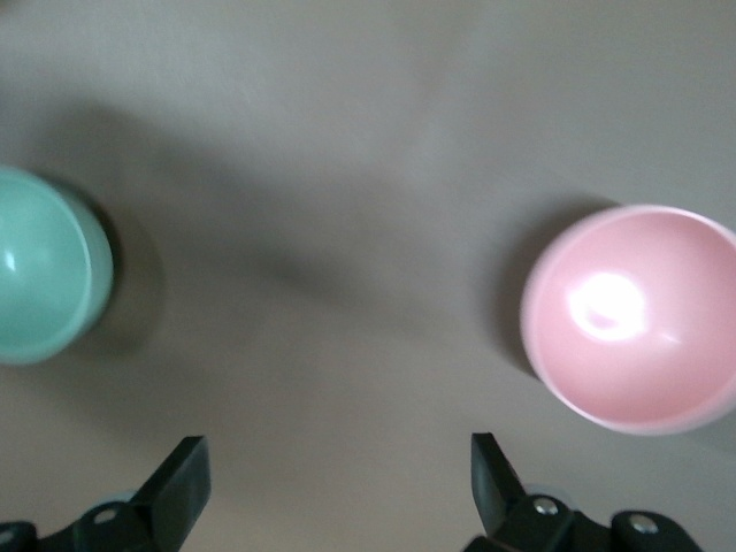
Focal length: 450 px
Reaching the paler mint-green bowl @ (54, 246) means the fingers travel 0.229 m left, 0.063 m up and 0.184 m forward.
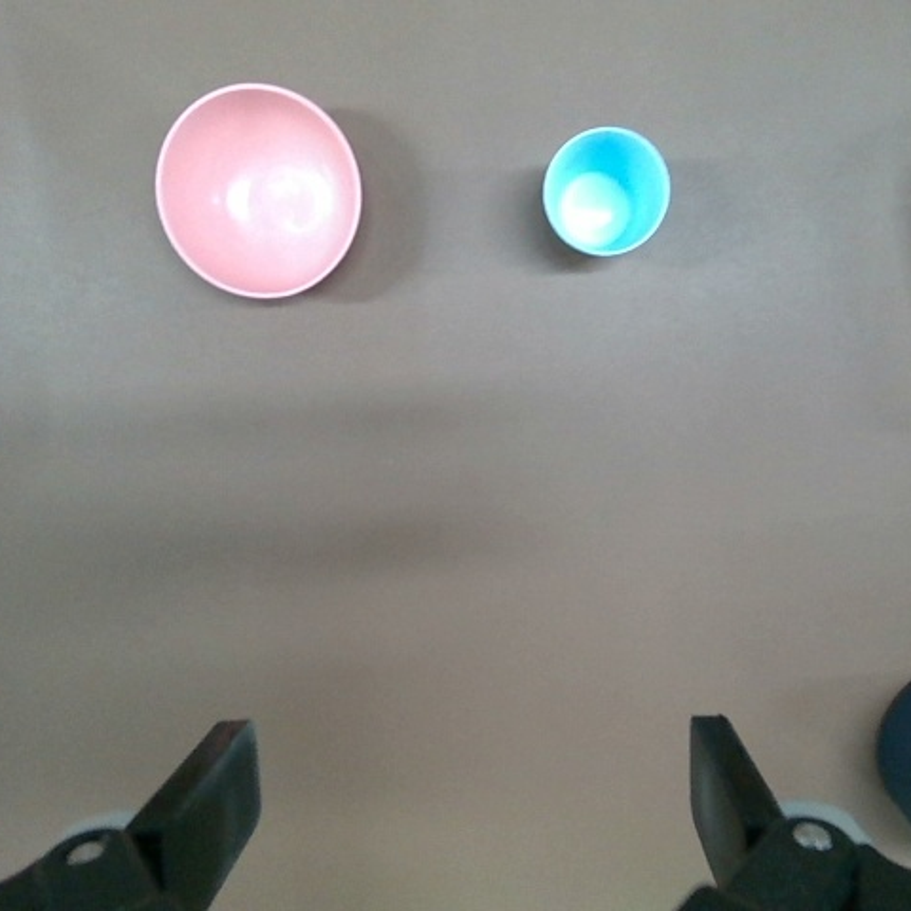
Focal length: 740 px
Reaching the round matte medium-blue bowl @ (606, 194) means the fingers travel 0.072 m right, 0.203 m up and 0.378 m forward.
